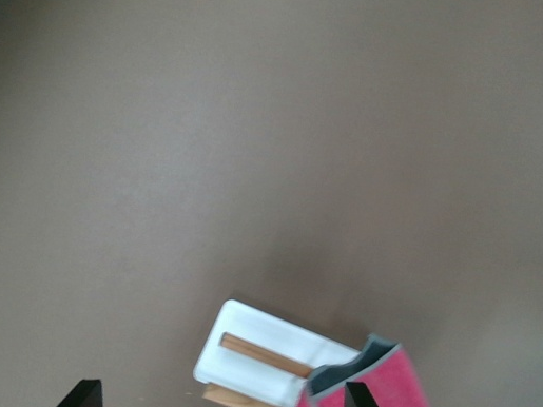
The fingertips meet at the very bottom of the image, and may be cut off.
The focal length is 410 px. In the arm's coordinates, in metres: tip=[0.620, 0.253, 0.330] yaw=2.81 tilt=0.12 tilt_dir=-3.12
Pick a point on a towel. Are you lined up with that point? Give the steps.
Towel: pixel (382, 366)
Where the gripper would land: (213, 272)
Offset right in the image: about 0.173 m
Offset up in the image: about -0.093 m
Image right, in the arm's axes = (cos(yaw), sin(yaw)) = (cos(2.81), sin(2.81)) = (-0.946, 0.326)
Image up, in the arm's axes = (-sin(yaw), cos(yaw)) = (-0.326, -0.946)
Move = offset right * image right + offset up * image up = 0.173 * (-0.946, 0.326) + (-0.093) * (-0.326, -0.946) = (-0.133, 0.144) m
New position = tip + move = (0.620, 0.253) + (-0.133, 0.144) = (0.487, 0.397) m
Length of the move = sqrt((-0.133)^2 + 0.144^2) = 0.196 m
Lined up (within 0.02 m)? 0.196 >= 0.02, so no
